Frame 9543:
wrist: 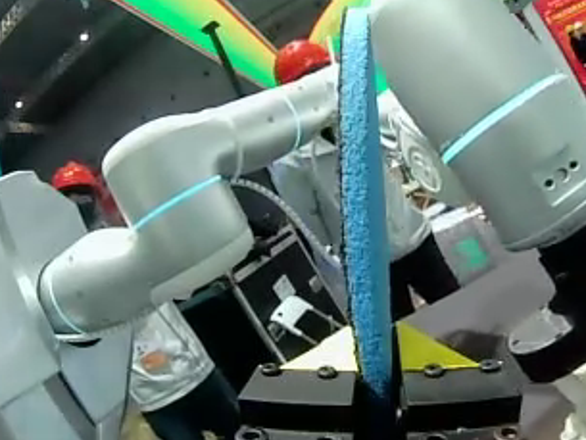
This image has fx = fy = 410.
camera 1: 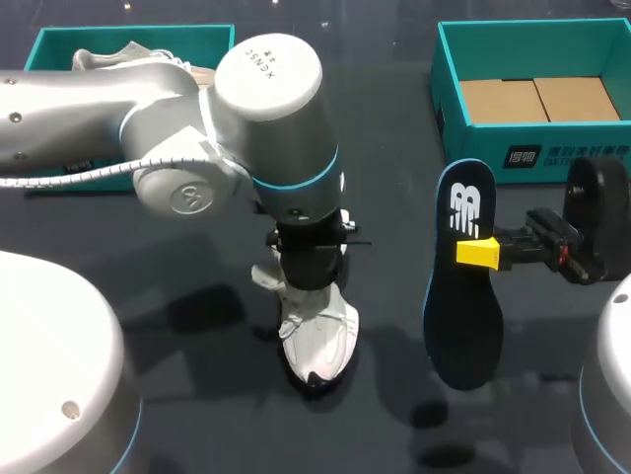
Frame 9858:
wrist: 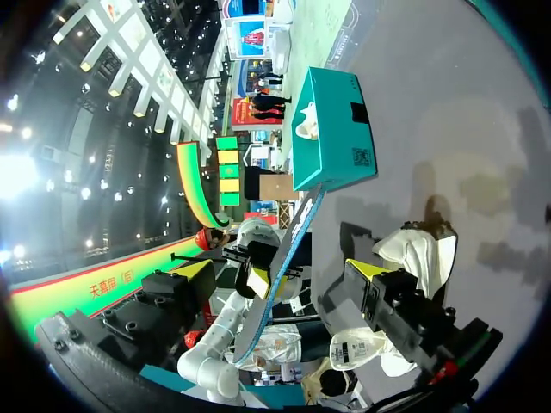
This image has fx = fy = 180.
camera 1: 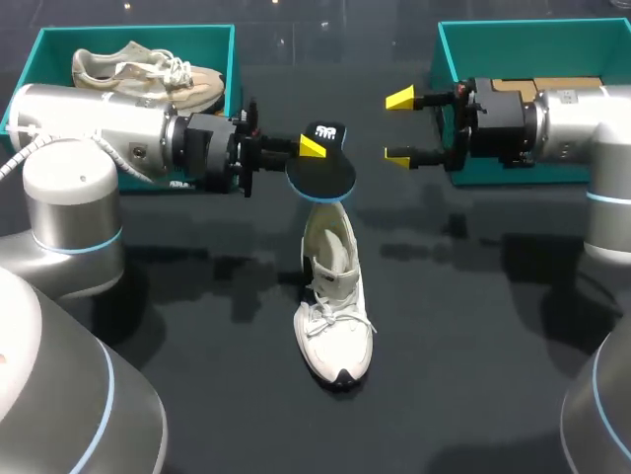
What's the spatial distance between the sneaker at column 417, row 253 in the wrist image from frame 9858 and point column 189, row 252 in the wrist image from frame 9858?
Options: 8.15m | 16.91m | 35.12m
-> 8.15m
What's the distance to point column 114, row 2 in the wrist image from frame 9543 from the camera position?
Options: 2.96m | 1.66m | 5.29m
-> 5.29m
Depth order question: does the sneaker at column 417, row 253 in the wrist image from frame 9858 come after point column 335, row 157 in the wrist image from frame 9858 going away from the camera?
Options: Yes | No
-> No
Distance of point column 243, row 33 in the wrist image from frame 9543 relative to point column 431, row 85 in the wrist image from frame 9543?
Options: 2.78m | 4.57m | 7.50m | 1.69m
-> 7.50m
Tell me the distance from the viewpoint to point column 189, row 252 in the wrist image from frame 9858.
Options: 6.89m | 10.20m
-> 6.89m
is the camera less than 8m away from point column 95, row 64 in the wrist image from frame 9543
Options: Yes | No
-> Yes
